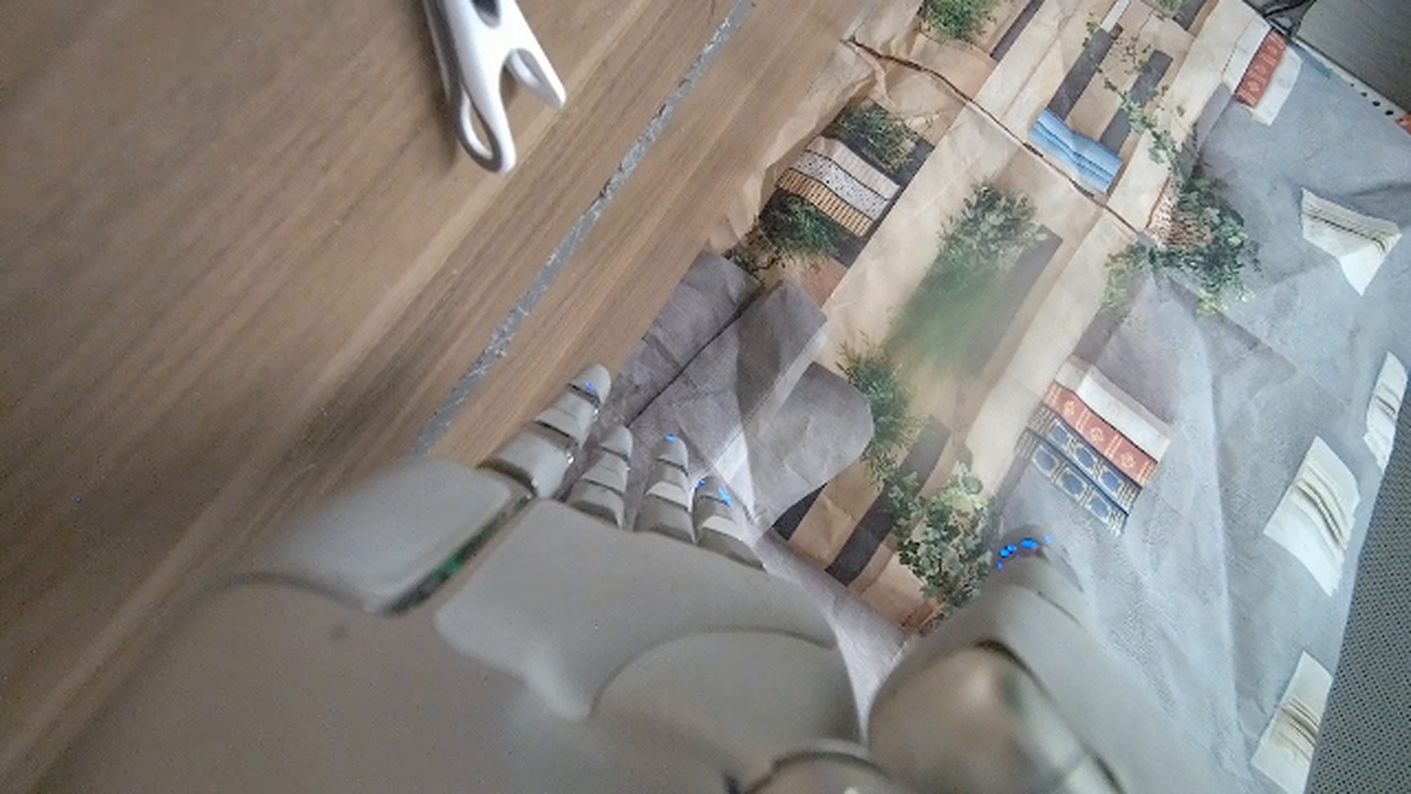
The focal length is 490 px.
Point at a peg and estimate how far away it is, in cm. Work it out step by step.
Pixel: (490, 71)
Edge pixels: (447, 92), (551, 64)
Apparent size = sqrt((551 - 447)**2 + (92 - 64)**2) = 108 px
Physical size ~ 3.1 cm
Distance from the camera = focal length * physical size / apparent size = 490 * 3.1 / 108 = 14.1 cm
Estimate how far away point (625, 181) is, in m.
0.283
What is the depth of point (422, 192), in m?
0.157
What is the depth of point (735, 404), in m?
0.548
